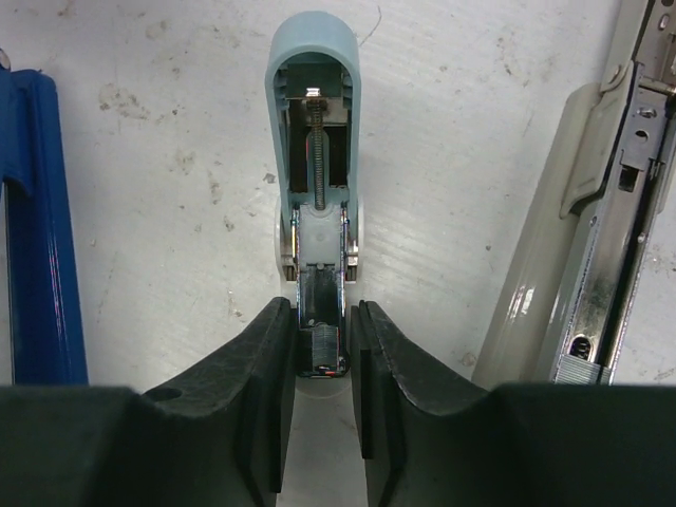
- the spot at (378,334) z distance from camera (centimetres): 11
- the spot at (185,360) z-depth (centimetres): 16
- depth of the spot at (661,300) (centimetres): 16
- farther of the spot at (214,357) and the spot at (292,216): spot at (292,216)
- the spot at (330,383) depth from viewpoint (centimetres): 16
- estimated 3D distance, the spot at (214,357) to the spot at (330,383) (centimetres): 7
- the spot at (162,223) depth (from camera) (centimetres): 17
